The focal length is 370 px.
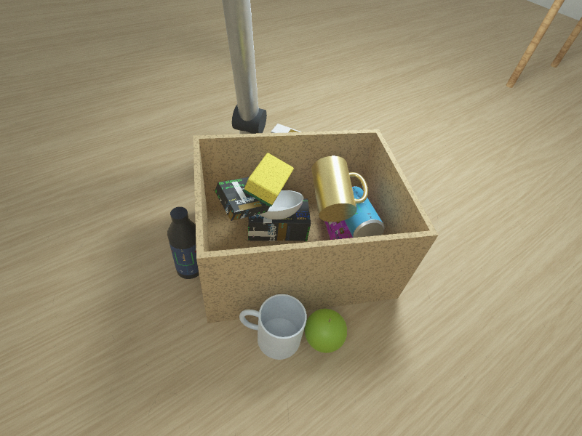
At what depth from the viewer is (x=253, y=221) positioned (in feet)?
2.626

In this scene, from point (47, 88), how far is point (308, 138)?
3.070 feet

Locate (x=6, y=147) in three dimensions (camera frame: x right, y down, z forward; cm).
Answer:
(-75.8, -18.7, 97.6)

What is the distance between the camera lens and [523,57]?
4.587 ft

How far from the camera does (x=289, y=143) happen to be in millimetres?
782

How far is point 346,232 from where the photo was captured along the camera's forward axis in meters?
0.817

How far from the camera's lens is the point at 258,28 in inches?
63.86

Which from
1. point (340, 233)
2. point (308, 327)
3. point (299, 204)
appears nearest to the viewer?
point (308, 327)

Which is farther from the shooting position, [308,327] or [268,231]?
[268,231]

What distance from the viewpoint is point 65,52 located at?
4.359 feet

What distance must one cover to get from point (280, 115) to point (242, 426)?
905 millimetres

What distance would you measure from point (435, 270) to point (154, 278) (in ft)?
2.042

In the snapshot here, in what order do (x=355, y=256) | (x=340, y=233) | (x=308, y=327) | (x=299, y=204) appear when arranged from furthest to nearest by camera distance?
(x=340, y=233), (x=299, y=204), (x=308, y=327), (x=355, y=256)

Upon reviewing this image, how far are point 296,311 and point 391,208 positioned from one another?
0.948 feet

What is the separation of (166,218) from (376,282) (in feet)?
1.650

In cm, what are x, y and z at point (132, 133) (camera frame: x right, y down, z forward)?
(-46.2, -24.6, 106.6)

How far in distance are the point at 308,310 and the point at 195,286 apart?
0.238 metres

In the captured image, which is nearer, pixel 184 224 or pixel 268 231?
pixel 184 224

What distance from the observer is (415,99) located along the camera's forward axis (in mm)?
1349

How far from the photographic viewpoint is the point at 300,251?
1.915 feet

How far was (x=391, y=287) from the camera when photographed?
0.742 m

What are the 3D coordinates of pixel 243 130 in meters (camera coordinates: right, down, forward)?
(-0.115, -0.212, 0.887)

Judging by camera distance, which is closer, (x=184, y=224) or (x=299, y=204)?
(x=184, y=224)
